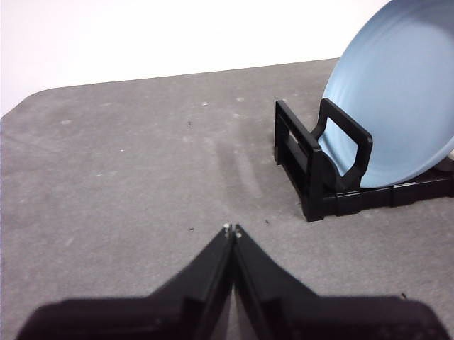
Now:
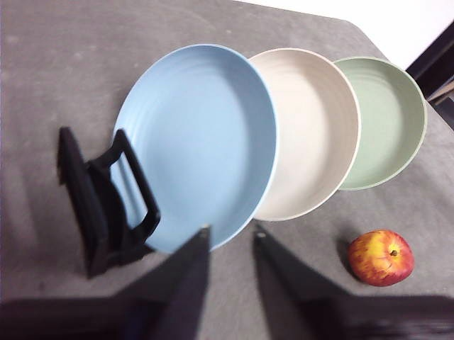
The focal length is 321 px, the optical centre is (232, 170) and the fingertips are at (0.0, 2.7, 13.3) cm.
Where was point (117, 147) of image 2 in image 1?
[323, 116]
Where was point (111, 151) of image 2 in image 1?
[317, 126]
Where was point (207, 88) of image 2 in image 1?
[403, 39]
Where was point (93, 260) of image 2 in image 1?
[309, 189]
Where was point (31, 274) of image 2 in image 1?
[259, 214]
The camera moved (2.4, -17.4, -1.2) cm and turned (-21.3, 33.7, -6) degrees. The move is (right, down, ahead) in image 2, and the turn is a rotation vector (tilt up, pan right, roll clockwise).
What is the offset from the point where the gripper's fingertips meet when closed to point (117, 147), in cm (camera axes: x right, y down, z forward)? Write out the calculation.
Match in image 1: (323, 116)
Lens distortion: small
With the camera's turn undone = (323, 116) rotated by (21.3, -33.7, 6) degrees = (139, -25)
Disparity in y = -25 - 147 = -172 px
Pixels from centre = -25 - 170 = -195 px
Depth = (focal length * move down - pixels from centre * move ahead) / disparity = (321 * (-17.4) - (-195) * (-1.2)) / (-172) = (-5585.4 - 234) / (-172) = -5819.4 / (-172) = 33.8 cm
Right of the camera = (x - centre x) * depth / focal length = (117 - 232) * 33.8 / 321 = -12.1 cm
Down from the camera = (y - centre y) * depth / focal length = (147 - 170) * 33.8 / 321 = -2.4 cm
From the fingertips = (right, down, depth) - fingertips = (-12.1, -2.4, 33.8) - (0.0, 2.7, 13.3) = (-12.1, -5.1, 20.5) cm
Is that point where the fingertips would close? no
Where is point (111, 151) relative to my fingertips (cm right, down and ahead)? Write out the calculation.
Match in image 1: (317, 126)
Lens distortion: small
With the camera's turn undone = (317, 126) rotated by (21.3, -33.7, 6) degrees = (131, -14)
Disparity in y = -14 - 151 = -165 px
Pixels from centre = -14 - 170 = -184 px
Depth = (focal length * move down - pixels from centre * move ahead) / disparity = (321 * (-17.4) - (-184) * (-1.2)) / (-165) = (-5585.4 - 220.8) / (-165) = -5806.2 / (-165) = 35.2 cm
Right of the camera = (x - centre x) * depth / focal length = (111 - 232) * 35.2 / 321 = -13.3 cm
Down from the camera = (y - centre y) * depth / focal length = (151 - 170) * 35.2 / 321 = -2.1 cm
From the fingertips = (right, down, depth) - fingertips = (-13.3, -2.1, 35.2) - (0.0, 2.7, 13.3) = (-13.3, -4.8, 21.9) cm
Is that point where the fingertips would close? no
